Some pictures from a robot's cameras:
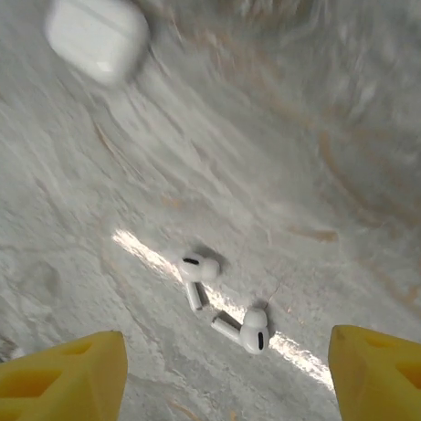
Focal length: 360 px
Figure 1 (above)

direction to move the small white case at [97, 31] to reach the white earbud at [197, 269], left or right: right
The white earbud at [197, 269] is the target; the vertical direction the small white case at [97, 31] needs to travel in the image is down.
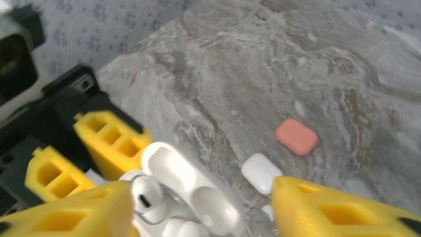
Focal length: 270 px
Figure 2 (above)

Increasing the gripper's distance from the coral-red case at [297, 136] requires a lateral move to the left.
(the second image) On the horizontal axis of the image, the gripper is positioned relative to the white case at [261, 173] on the left.
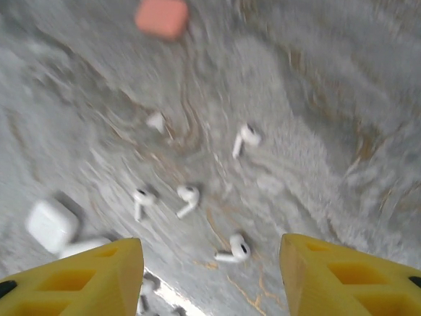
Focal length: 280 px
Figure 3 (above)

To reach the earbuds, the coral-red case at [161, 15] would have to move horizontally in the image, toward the right.
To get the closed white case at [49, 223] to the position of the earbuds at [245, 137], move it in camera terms 0.199m right, 0.089m up and 0.026m back.
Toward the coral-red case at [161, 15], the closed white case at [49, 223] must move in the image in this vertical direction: up.
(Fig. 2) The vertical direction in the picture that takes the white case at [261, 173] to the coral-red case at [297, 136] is up.
